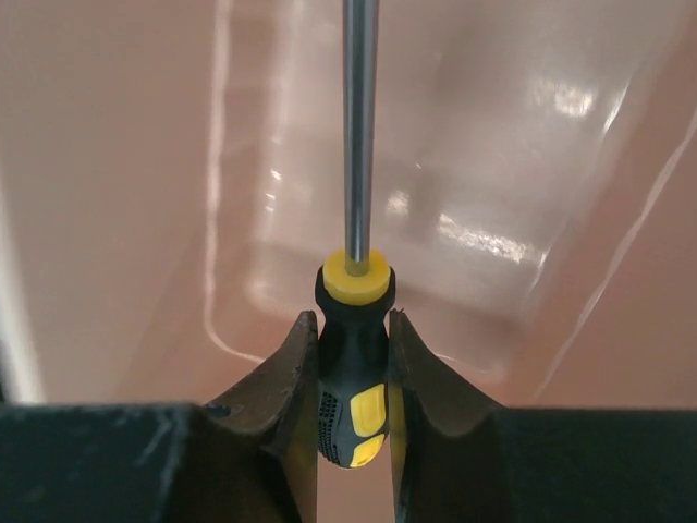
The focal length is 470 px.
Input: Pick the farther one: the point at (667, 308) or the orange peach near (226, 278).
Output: The camera can't see the orange peach from here.
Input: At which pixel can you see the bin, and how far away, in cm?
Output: (96, 163), 15.5 cm
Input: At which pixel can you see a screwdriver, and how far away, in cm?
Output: (355, 278), 12.7 cm
